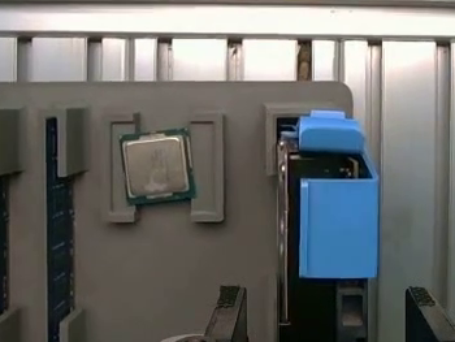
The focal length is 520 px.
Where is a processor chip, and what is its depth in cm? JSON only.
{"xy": [156, 157], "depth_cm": 27.2}
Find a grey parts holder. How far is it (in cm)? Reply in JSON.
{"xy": [152, 265], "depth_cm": 28.6}
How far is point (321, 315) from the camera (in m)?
0.138
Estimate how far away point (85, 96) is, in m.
0.284
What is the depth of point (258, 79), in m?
0.293
